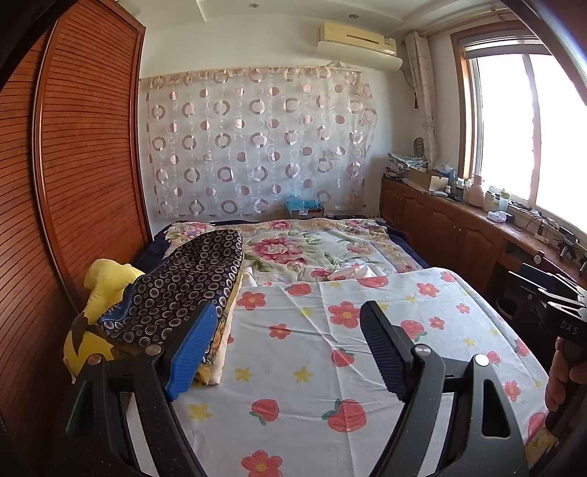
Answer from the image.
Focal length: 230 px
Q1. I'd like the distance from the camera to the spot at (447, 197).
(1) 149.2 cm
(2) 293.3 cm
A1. (1) 149.2 cm

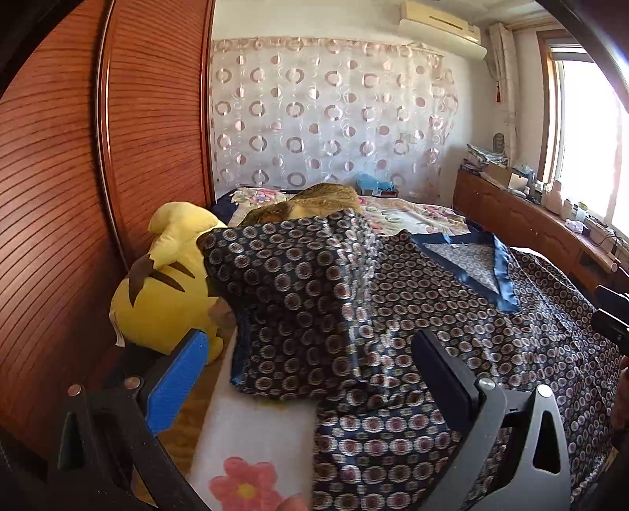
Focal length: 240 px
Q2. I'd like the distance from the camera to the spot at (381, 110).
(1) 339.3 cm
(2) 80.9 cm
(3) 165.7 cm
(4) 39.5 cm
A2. (3) 165.7 cm

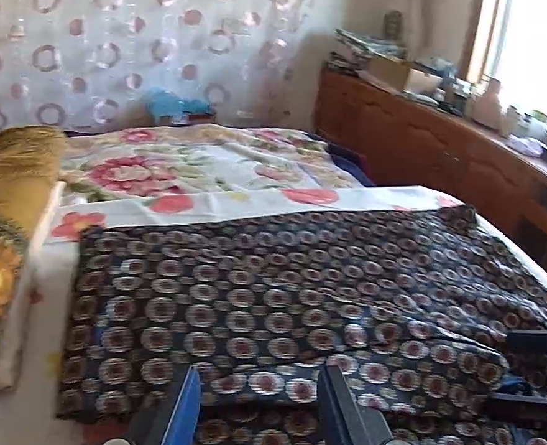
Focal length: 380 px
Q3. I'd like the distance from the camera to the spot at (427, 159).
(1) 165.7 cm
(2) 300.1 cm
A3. (1) 165.7 cm

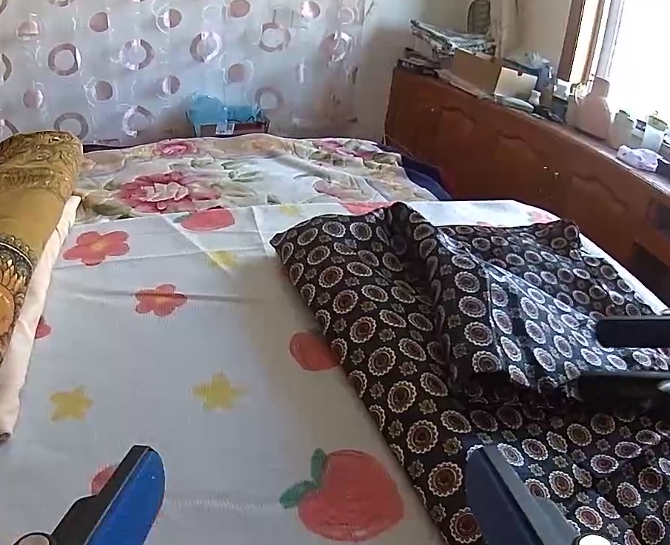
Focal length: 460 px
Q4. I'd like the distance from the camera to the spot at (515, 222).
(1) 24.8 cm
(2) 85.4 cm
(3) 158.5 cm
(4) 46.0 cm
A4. (4) 46.0 cm

